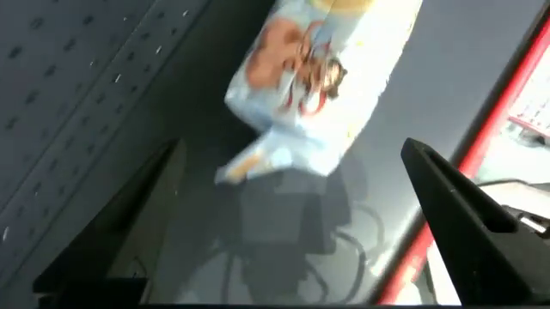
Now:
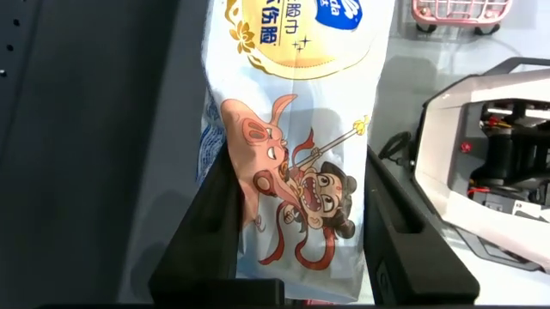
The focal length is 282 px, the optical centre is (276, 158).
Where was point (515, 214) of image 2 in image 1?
out of view
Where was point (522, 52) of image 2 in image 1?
out of view
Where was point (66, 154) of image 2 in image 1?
[183, 137]
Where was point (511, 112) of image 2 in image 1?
[545, 230]
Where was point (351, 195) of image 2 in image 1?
moved
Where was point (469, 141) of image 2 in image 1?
hidden
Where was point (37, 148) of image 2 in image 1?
[162, 122]
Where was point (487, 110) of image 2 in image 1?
[521, 219]
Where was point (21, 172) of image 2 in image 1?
[142, 137]
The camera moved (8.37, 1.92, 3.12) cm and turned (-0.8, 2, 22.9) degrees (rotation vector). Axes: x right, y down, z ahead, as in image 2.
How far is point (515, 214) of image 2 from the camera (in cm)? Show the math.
Same point in image 1: out of view, so can't triangulate
Estimated depth ~ 77.3 cm
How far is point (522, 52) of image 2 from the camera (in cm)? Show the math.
Same point in image 1: out of view, so can't triangulate
Estimated depth ~ 94.9 cm
